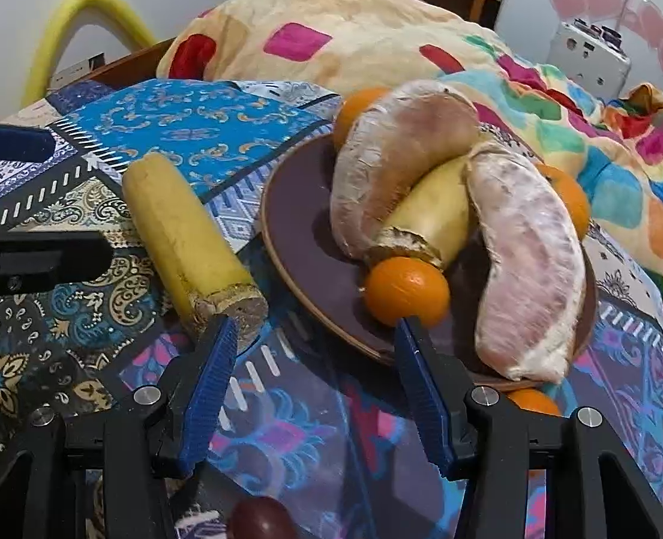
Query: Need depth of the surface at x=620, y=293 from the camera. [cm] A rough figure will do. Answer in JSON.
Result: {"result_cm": 20}
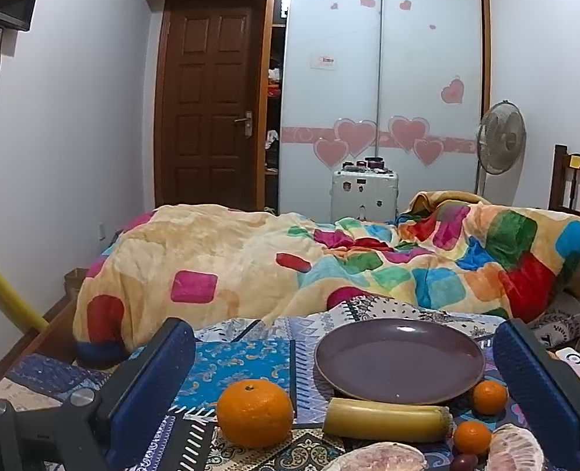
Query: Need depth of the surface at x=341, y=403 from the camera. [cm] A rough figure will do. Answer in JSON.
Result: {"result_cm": 29}
